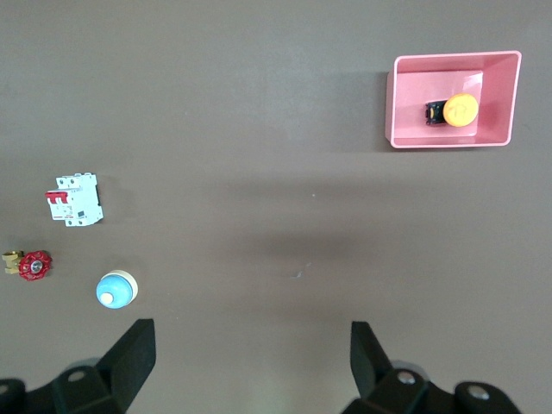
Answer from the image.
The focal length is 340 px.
Work out how far the spot at pixel (x=157, y=153) is from the camera's viewpoint. Say it as you would aloud.
=> Fifty-two centimetres
Work out how far the spot at pixel (x=354, y=310) is from the camera's viewpoint. Say it as you would aloud.
=> Fifty-six centimetres
Work out how far the spot at pixel (x=221, y=69) is from the camera's viewpoint. Say it as you would aloud.
=> Forty-nine centimetres
Work out how far the spot at pixel (x=9, y=185) is from the camera's viewpoint. Say it as you would aloud.
=> Fifty-six centimetres
Work out how far the spot at pixel (x=225, y=272) is from the camera's viewpoint. Say it as you would aloud.
=> Fifty-six centimetres
Work out how far the spot at pixel (x=312, y=370) is from the camera's viewpoint. Say it as you would aloud.
=> Fifty-nine centimetres
Estimate the distance from the camera to the spot at pixel (x=413, y=49). Say it as you would aloud.
=> Forty-six centimetres
What's the straight distance from the spot at pixel (x=9, y=185) over to the spot at pixel (x=413, y=49)? Say it as you would aloud.
=> Sixty-eight centimetres
